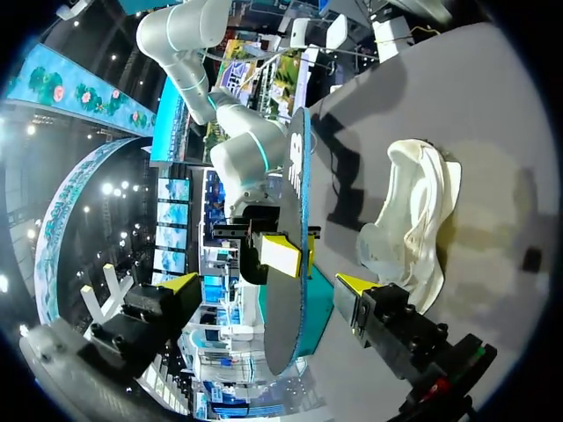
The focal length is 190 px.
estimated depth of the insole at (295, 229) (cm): 14
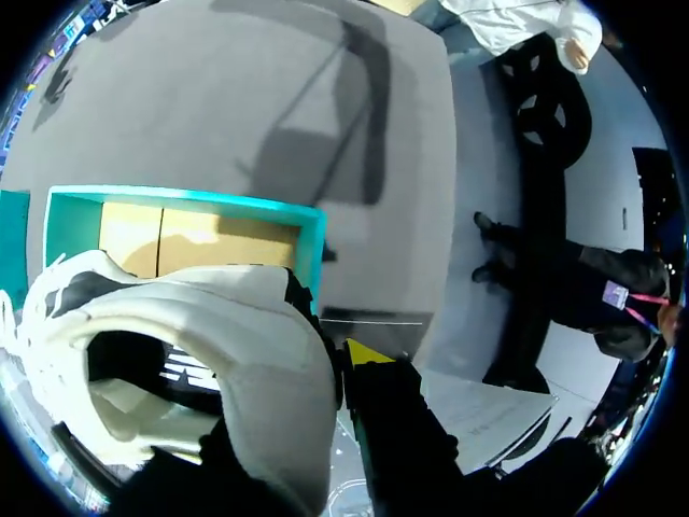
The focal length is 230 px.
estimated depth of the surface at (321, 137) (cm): 31
